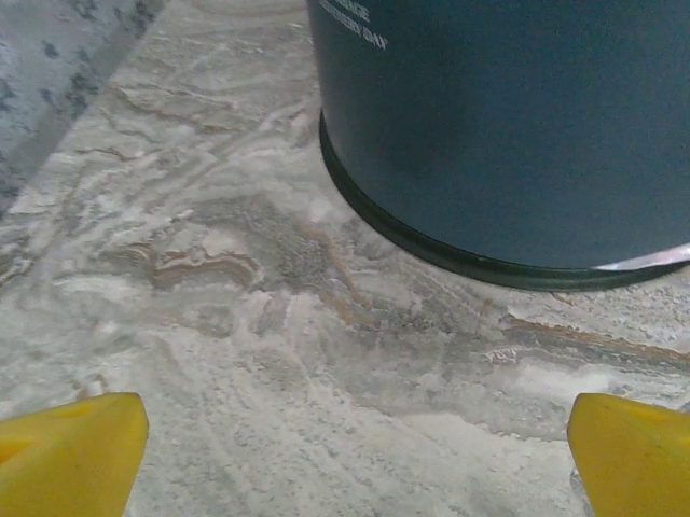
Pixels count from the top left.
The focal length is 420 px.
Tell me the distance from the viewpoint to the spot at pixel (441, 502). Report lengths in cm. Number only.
14.6
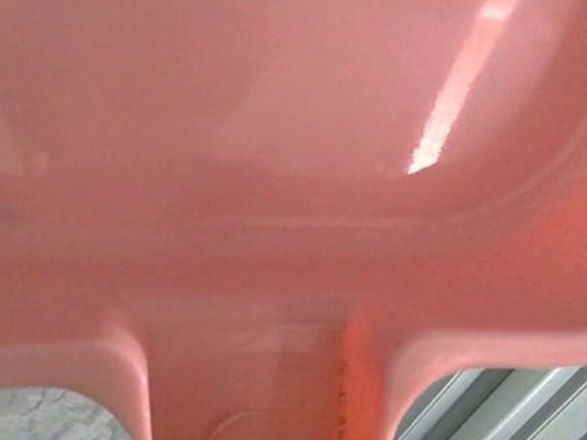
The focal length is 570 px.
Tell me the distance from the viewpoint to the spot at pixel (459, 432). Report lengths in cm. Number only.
19.5
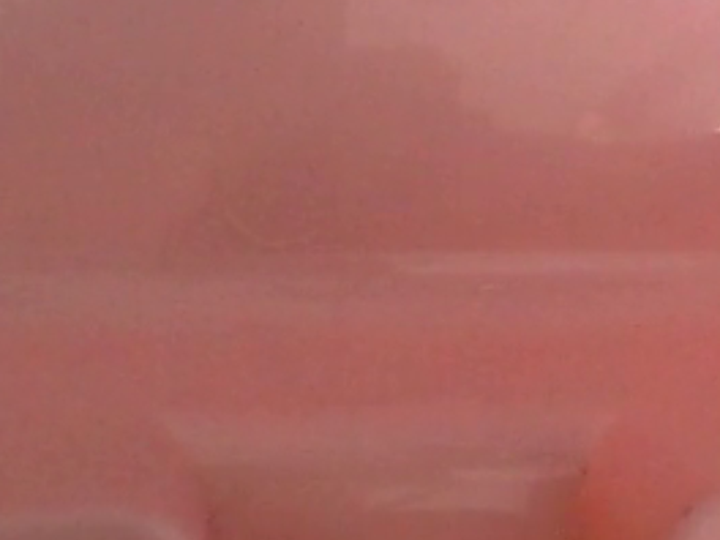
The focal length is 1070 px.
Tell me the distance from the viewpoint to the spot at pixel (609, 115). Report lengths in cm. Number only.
8.5
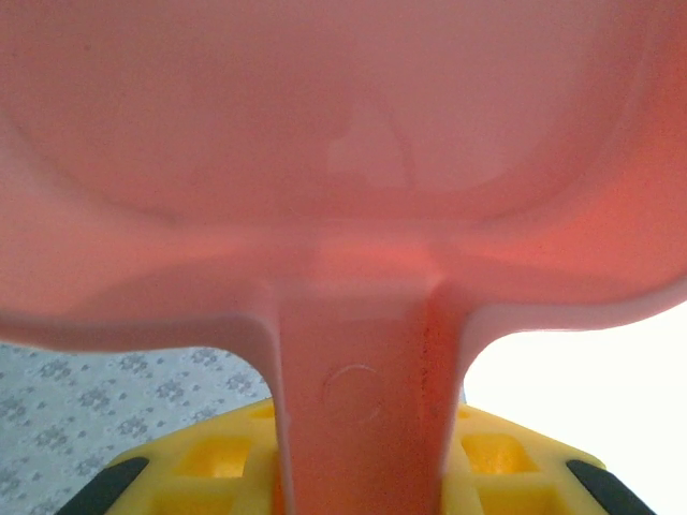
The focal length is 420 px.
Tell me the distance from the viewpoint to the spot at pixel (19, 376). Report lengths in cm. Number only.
73.4
